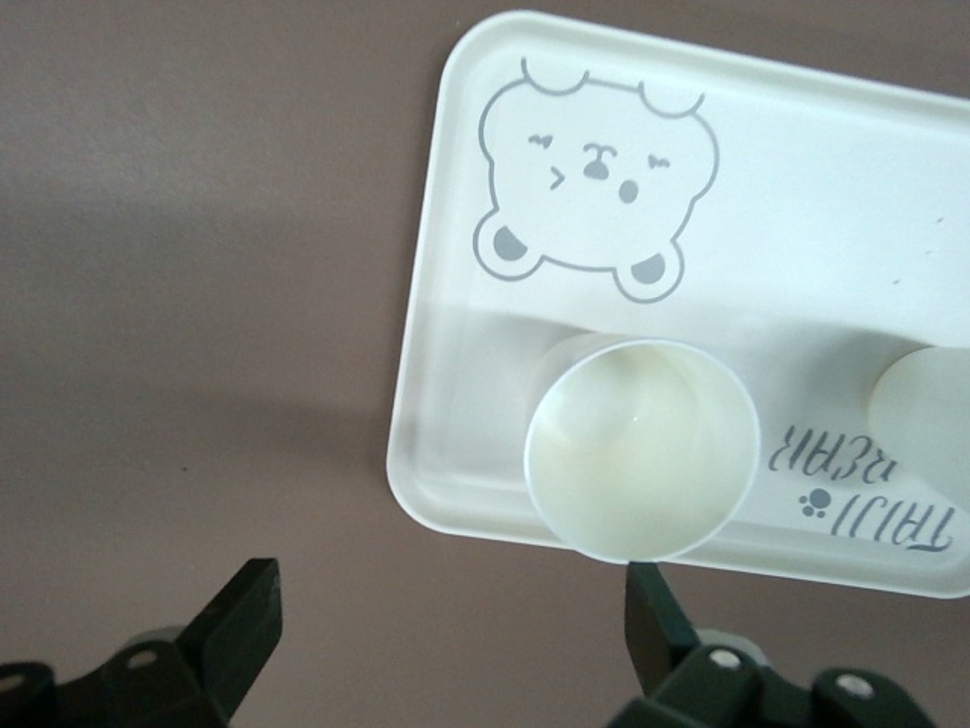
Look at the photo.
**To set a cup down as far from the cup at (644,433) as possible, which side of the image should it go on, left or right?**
left

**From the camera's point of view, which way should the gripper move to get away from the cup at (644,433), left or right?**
left

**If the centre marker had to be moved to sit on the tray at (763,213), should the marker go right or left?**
right

